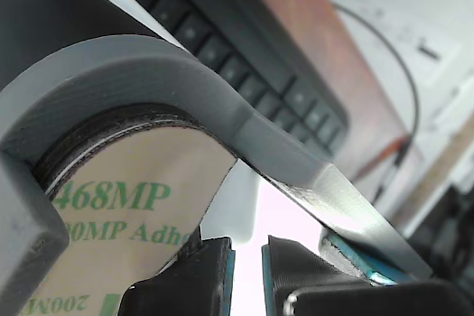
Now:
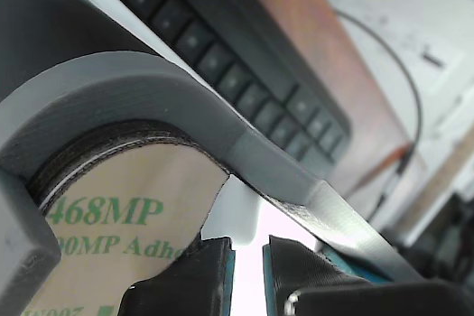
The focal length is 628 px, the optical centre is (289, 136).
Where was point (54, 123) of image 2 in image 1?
[61, 106]
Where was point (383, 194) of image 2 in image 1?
[381, 186]
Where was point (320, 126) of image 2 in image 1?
[317, 118]
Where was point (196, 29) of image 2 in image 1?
[193, 21]
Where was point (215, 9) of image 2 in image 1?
[212, 1]
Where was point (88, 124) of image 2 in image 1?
[95, 107]
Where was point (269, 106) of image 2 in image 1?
[267, 98]
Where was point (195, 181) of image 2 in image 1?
[202, 165]
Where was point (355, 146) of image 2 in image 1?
[352, 138]
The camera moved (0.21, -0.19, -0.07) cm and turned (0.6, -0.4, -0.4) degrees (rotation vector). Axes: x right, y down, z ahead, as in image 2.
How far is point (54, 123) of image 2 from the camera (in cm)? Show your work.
Same point in image 1: (61, 106)
Lens distortion: too large to triangulate
Depth ≈ 9.4 cm
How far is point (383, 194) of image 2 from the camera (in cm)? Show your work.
Same point in image 1: (381, 186)
Lens distortion: small
With the camera's turn undone = (381, 186) rotated by (-0.6, 0.4, 0.4) degrees = (385, 193)
Disparity in x = 385 - 383 = 2 px, too small to triangulate
Depth ≈ 93.9 cm
